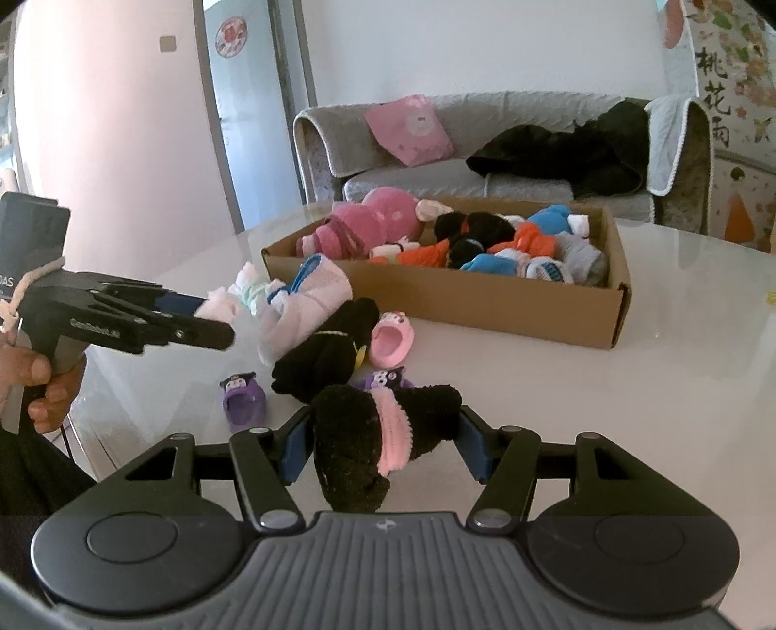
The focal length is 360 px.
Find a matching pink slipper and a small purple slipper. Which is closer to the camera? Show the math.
Matching pink slipper: at (392, 335), depth ≈ 23.6 cm
Small purple slipper: at (243, 397), depth ≈ 20.8 cm
Compare the depths: 20.8 < 23.6
Closer: small purple slipper
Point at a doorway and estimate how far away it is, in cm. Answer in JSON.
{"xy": [254, 101], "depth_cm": 188.4}
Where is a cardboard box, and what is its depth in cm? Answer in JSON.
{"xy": [570, 313], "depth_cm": 21.2}
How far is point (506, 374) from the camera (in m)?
0.21
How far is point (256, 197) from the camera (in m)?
2.30
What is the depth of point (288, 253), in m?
0.36
